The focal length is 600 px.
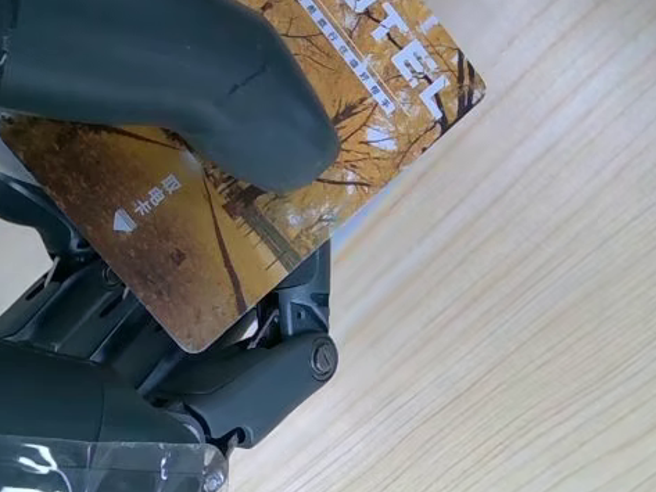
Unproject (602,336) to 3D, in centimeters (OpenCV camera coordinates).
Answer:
(9.1, 3.0, 20.4)

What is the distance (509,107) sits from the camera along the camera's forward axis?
0.582ft

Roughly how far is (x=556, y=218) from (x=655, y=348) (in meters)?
0.061

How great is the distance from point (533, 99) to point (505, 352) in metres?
0.082

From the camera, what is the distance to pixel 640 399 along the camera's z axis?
21.4cm

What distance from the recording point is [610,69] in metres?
0.176

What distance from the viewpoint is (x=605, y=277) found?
0.198 meters

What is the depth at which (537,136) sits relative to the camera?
0.181m

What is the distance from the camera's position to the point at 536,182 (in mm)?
185

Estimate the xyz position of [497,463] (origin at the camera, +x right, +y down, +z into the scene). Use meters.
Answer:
(0.060, 0.078, 0.217)

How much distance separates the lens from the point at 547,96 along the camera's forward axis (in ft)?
0.582

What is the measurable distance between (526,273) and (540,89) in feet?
0.187

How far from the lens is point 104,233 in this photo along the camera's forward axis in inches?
4.61

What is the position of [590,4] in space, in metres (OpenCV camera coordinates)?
(0.072, -0.067, 0.170)

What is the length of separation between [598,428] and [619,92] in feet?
0.380

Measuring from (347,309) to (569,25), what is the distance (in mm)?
105

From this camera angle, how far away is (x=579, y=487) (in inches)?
8.79

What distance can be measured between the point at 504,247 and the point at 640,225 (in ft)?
0.141
